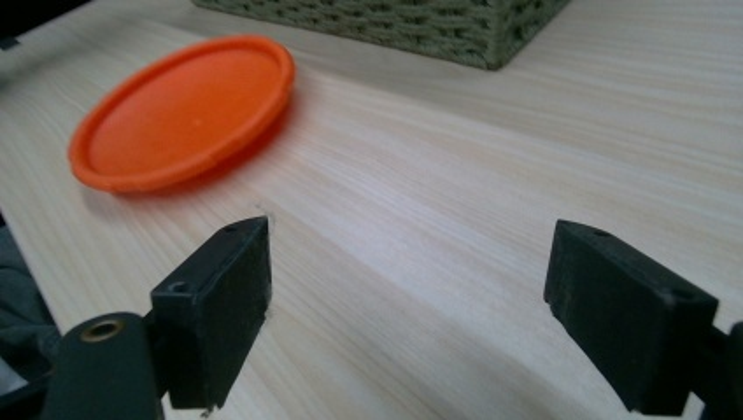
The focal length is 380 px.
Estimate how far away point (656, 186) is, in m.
0.154
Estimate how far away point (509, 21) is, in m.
0.213
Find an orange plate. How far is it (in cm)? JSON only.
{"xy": [195, 107], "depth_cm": 26.5}
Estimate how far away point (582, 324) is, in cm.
8.4
